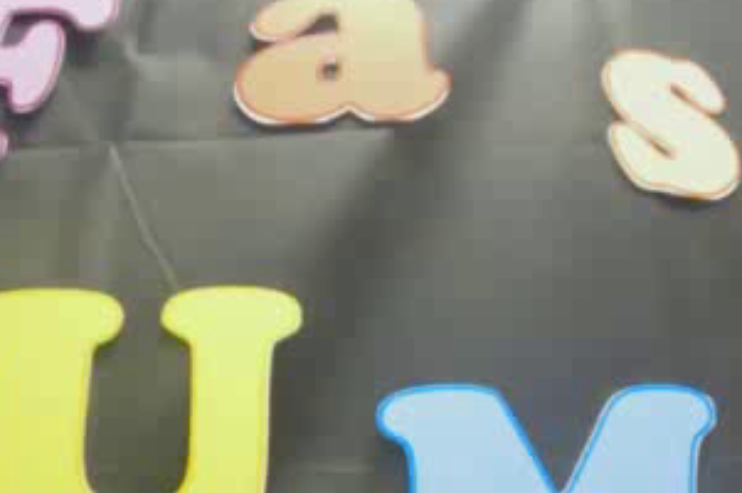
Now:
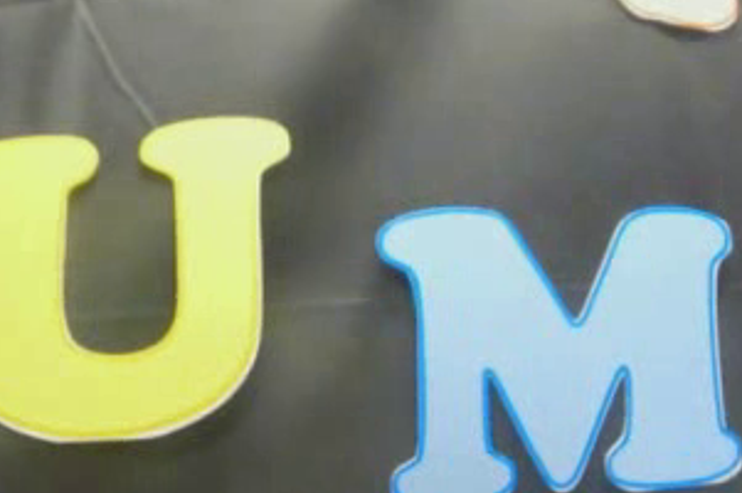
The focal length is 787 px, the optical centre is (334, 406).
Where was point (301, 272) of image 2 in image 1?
[306, 439]
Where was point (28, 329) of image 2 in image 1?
[49, 475]
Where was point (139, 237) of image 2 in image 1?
[157, 397]
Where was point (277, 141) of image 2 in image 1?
[289, 314]
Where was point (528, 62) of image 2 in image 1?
[532, 236]
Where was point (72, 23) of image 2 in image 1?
[106, 172]
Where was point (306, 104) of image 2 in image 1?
[320, 275]
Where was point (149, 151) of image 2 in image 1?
[170, 315]
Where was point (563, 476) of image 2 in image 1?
out of view
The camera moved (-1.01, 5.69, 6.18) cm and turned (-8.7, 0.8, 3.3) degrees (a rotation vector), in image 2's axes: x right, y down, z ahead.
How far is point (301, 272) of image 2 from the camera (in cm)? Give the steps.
Match in image 1: (306, 439)
Lens distortion: too large to triangulate
Depth ≈ 71.4 cm
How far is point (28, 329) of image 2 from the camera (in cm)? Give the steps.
Match in image 1: (49, 475)
Lens distortion: too large to triangulate
Depth ≈ 68.8 cm
